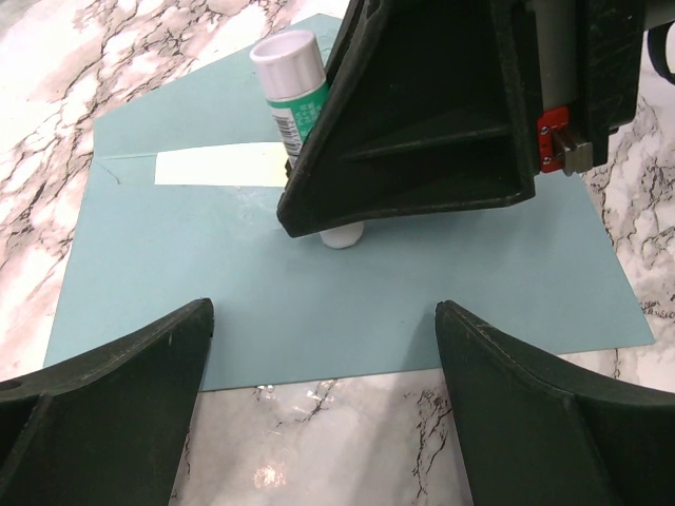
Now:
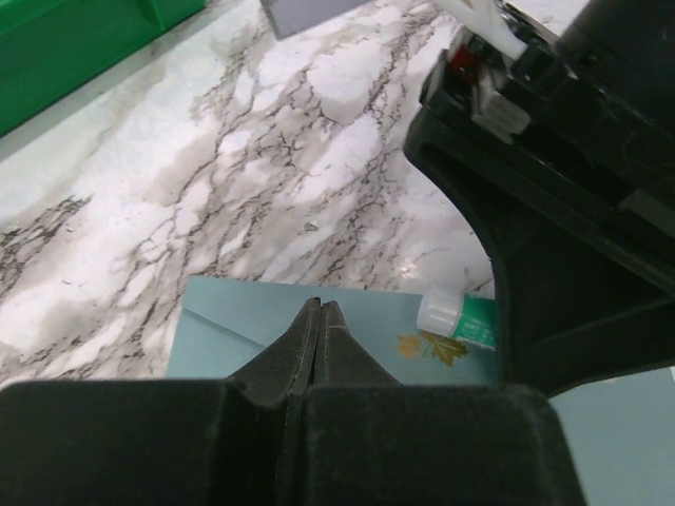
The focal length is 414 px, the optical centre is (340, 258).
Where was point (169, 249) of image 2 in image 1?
[56, 137]
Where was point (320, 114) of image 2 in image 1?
[206, 9]
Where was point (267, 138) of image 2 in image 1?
[153, 35]
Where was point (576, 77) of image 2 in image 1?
moved
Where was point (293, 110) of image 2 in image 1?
[179, 9]
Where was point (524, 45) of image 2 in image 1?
moved
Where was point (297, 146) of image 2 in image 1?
[185, 37]
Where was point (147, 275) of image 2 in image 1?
[34, 162]
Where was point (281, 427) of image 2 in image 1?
on the gripper
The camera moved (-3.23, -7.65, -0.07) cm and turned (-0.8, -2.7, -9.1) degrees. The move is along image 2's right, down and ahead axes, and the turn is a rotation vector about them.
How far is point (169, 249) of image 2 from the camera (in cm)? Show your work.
Same point in image 1: (56, 137)
Lens distortion: small
Corrected for the turn = (56, 137) rotated by (0.8, 2.7, 9.1) degrees = (105, 93)
Disparity in y = 93 - 249 = -156 px
Pixels from centre = 93 - 258 = -165 px
Depth = (focal length * move down - pixels from centre * move ahead) / disparity = (414 * (-7.65) - (-165) * (-0.07)) / (-156) = (-3167.1 - 11.55) / (-156) = -3178.65 / (-156) = 20.4 cm
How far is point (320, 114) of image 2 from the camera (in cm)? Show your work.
Same point in image 1: (206, 9)
Lens distortion: small
Corrected for the turn = (206, 9) rotated by (0.8, 2.7, 9.1) degrees = (267, -12)
Disparity in y = -12 - 114 = -126 px
Pixels from centre = -12 - 258 = -270 px
Depth = (focal length * move down - pixels from centre * move ahead) / disparity = (414 * (-7.65) - (-270) * (-0.07)) / (-126) = (-3167.1 - 18.9) / (-126) = -3186 / (-126) = 25.3 cm
